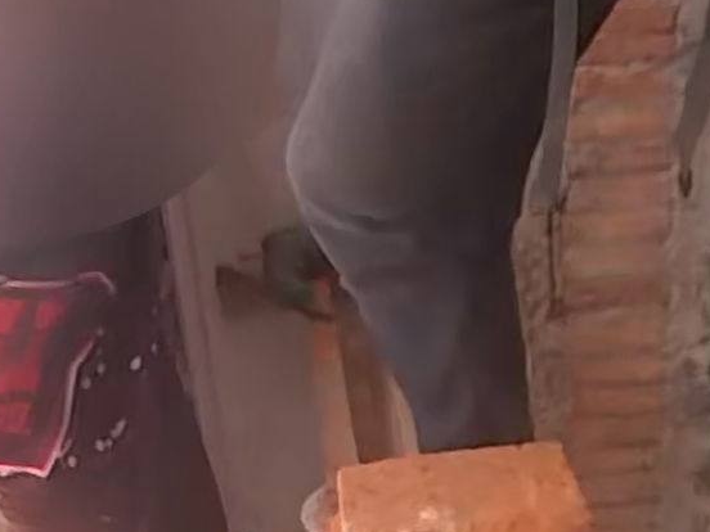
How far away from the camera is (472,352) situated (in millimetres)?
841

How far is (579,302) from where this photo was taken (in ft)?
6.615

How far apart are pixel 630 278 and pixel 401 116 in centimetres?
140.0

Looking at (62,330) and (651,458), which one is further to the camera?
(651,458)

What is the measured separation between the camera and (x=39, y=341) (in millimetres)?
385

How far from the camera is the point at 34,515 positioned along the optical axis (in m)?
0.393

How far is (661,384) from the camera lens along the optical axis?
2099mm

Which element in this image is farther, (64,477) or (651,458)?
(651,458)

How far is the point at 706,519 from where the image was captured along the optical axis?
2233 mm

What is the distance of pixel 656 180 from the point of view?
197.2cm

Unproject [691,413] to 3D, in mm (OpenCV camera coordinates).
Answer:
(733, 324, 2259)

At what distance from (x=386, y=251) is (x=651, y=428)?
1602 millimetres

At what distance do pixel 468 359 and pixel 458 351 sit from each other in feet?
0.051

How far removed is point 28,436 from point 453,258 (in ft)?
1.498

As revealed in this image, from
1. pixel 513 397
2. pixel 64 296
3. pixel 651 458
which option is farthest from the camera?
pixel 651 458

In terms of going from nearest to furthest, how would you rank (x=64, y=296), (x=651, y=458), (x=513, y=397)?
(x=64, y=296) < (x=513, y=397) < (x=651, y=458)

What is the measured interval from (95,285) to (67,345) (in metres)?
0.026

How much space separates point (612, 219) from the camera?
1.967 metres

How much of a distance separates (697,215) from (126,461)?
1821 millimetres

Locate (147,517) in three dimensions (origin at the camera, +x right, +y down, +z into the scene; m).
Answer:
(-0.083, 0.100, 0.398)

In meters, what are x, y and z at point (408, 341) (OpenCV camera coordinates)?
(0.044, 0.064, 0.858)

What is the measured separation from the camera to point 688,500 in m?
2.230

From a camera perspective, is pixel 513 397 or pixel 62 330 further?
pixel 513 397
